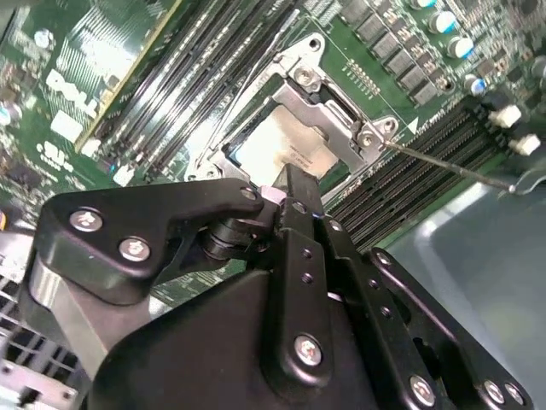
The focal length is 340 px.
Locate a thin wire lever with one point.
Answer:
(444, 163)

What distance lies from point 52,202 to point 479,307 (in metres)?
0.173

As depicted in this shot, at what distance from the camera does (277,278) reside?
0.084m

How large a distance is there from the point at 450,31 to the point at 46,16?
184mm

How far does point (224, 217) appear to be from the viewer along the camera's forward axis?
10.8 cm

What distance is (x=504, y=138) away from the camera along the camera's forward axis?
0.542 ft

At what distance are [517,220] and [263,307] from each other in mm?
153

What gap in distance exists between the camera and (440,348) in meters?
0.097

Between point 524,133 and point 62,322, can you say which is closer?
point 62,322

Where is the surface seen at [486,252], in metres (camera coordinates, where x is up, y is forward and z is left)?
(-0.025, 0.169, -0.108)

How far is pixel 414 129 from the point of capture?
6.99 inches

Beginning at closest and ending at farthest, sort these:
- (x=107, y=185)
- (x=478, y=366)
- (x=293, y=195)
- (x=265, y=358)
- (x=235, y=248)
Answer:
1. (x=265, y=358)
2. (x=478, y=366)
3. (x=235, y=248)
4. (x=293, y=195)
5. (x=107, y=185)

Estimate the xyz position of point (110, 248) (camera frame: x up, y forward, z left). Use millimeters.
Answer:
(-9, 69, 33)

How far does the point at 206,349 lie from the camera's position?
0.208 feet

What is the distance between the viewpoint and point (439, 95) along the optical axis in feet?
0.552

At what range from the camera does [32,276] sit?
74 mm

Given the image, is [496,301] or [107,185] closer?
[496,301]

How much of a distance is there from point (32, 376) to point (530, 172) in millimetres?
274

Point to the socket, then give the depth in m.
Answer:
(341, 112), 0.160 m
